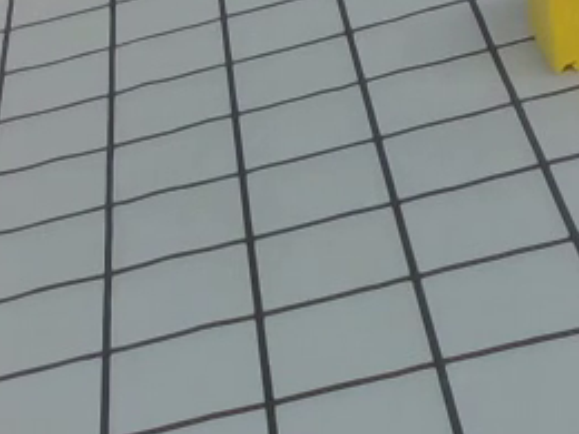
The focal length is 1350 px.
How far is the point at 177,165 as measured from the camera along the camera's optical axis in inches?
19.09

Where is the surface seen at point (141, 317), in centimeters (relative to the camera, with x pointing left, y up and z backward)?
(4.6, -3.1, -41.7)

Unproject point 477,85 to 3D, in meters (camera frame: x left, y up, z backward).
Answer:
(-0.065, 0.045, -0.478)

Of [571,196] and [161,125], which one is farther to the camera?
[161,125]

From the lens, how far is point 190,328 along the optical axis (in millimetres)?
407

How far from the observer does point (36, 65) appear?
0.57m

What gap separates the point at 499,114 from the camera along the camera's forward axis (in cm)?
46.1

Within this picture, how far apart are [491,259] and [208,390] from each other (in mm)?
92

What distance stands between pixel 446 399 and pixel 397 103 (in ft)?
0.51

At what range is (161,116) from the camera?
1.691 ft

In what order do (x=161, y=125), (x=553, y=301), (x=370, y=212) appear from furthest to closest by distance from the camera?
(x=161, y=125), (x=370, y=212), (x=553, y=301)

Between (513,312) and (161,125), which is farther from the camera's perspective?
(161,125)

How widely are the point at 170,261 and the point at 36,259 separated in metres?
0.05

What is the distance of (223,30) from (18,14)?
0.372 ft

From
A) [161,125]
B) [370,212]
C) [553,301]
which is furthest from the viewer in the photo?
[161,125]

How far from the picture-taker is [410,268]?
0.40 m

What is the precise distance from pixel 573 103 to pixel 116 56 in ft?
0.66

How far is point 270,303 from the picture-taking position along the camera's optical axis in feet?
1.33

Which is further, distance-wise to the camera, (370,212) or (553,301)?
(370,212)

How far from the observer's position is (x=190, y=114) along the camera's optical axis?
0.51m

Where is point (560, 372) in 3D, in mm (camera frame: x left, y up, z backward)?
(-71, -41, -354)

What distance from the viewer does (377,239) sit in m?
0.42

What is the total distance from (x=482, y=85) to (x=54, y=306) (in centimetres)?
16.7
